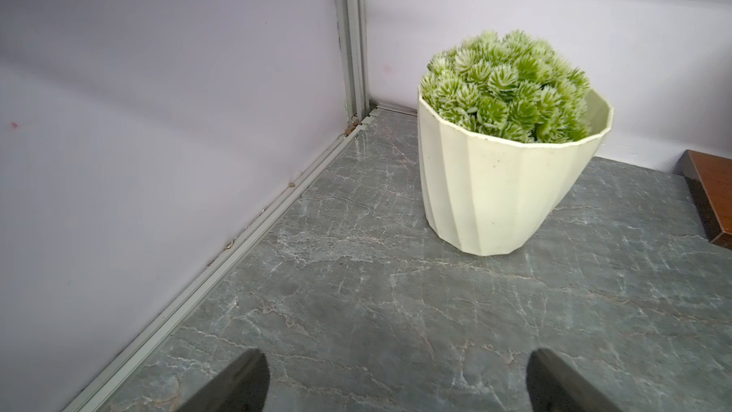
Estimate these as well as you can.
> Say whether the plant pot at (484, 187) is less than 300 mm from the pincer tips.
Yes.
